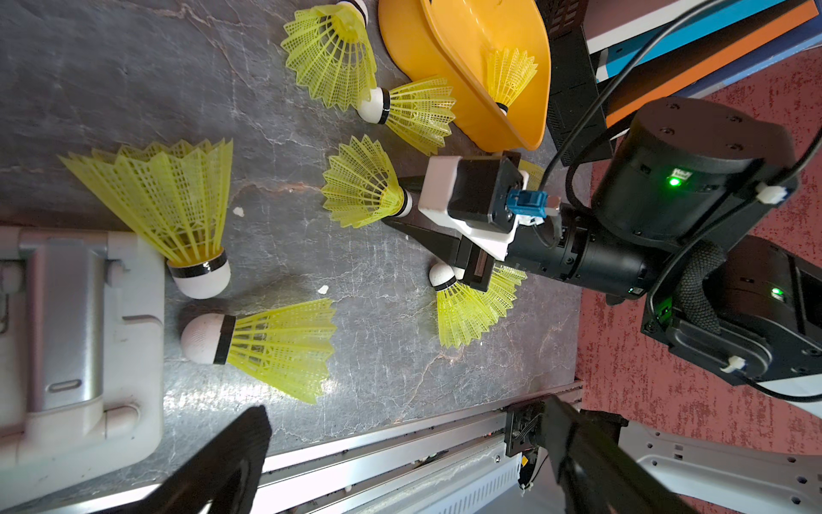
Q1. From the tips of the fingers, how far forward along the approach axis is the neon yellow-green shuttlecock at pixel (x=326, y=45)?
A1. Looks like 204 mm.

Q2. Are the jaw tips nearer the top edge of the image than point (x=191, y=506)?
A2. Yes.

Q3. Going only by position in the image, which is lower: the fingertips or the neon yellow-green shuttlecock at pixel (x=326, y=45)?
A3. The fingertips are lower in the image.

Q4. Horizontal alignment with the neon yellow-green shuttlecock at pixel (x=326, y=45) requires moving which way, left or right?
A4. Left, I think.

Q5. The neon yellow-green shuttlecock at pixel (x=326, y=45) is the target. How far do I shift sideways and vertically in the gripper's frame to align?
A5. Move the gripper 62 mm left and 122 mm up.

